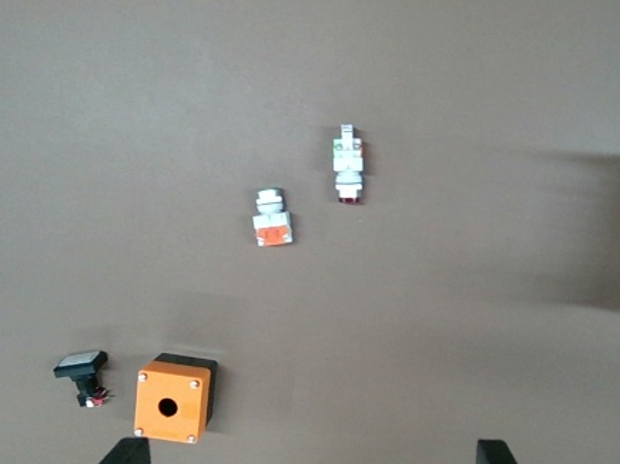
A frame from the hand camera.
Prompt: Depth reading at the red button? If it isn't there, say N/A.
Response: 591 millimetres

